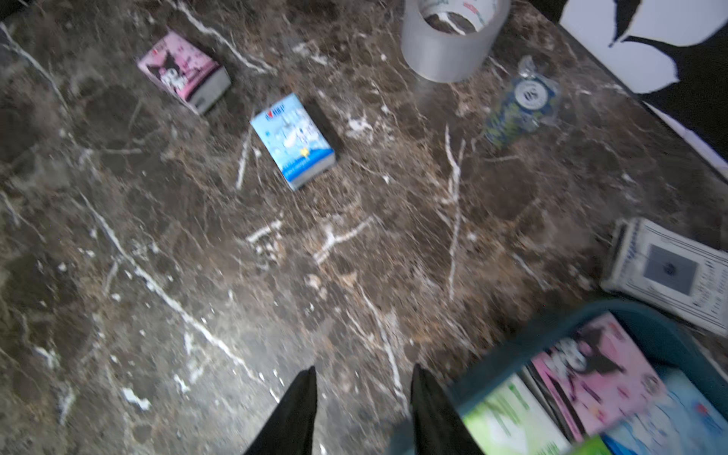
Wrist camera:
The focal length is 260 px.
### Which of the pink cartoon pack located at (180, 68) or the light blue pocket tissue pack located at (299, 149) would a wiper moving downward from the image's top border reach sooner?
the pink cartoon pack

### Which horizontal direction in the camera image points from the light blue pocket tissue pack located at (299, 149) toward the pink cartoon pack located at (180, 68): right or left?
left

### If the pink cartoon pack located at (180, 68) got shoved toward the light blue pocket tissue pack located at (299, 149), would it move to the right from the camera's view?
yes

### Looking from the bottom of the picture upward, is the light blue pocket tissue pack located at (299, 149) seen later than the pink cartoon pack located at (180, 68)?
no

